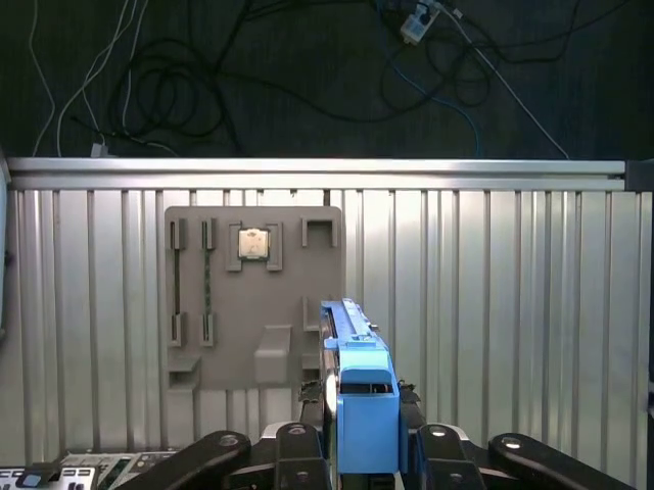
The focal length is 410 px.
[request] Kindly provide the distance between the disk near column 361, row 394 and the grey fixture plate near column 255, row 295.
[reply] ~0.4 m
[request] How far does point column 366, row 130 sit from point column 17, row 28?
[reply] ~1.2 m
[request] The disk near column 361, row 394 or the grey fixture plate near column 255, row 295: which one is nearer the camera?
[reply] the disk
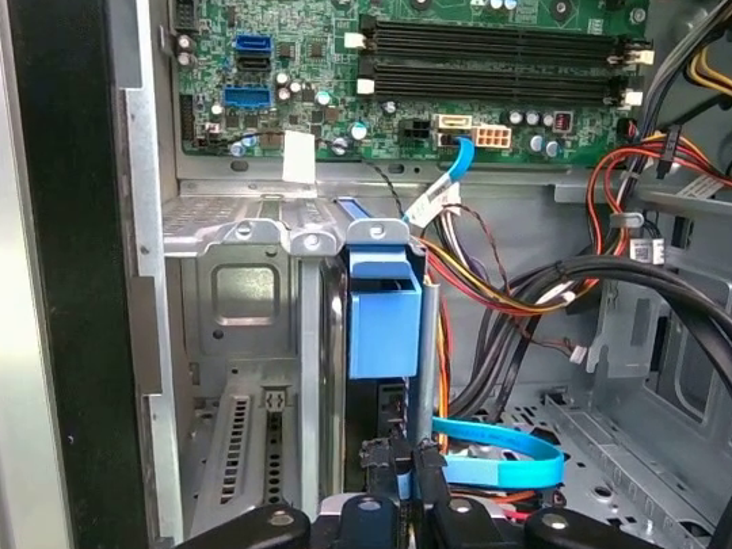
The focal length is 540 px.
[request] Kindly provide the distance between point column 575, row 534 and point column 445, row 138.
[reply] ~0.2 m
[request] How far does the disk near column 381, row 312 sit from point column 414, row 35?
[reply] ~0.2 m
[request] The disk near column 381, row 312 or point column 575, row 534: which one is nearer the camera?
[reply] point column 575, row 534
